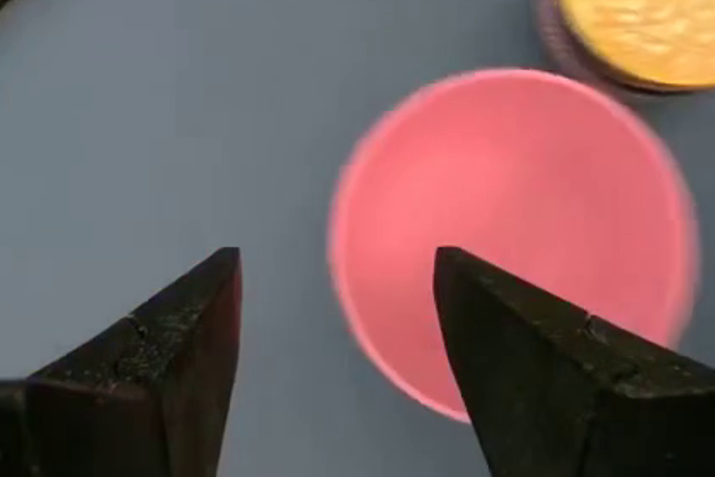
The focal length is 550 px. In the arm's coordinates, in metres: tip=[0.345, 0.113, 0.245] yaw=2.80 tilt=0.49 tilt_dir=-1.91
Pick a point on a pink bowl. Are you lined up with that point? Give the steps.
Pink bowl: at (509, 169)
Going straight down, the gripper lands at: (308, 262)
Offset right in the image ≈ 0.100 m
Offset up in the image ≈ 0.047 m
Image right, in the arm's axes = (cos(yaw), sin(yaw)) = (cos(2.80), sin(2.80)) = (-0.942, 0.335)
Image up, in the arm's axes = (-sin(yaw), cos(yaw)) = (-0.335, -0.942)
Move = offset right × image right + offset up × image up = 0.100 × (-0.942, 0.335) + 0.047 × (-0.335, -0.942) = (-0.110, -0.011) m
New position = tip + move = (0.345, 0.113) + (-0.110, -0.011) = (0.235, 0.102) m
Length of the move = √((-0.110)² + (-0.011)²) = 0.111 m
Lined up (within 0.02 m)? 0.111 ≥ 0.02, so no
